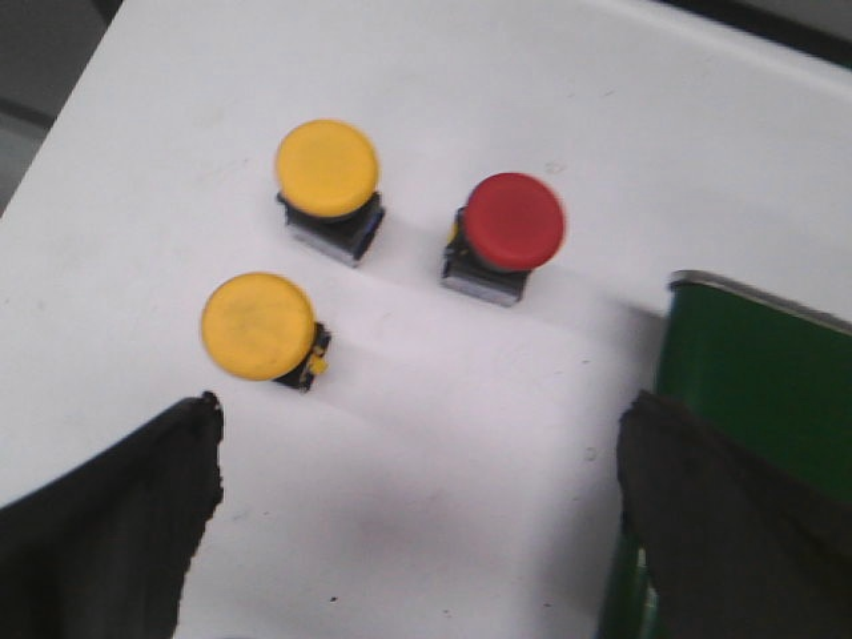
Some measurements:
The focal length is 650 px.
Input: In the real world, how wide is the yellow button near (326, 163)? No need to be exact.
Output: My estimate is 4 cm.
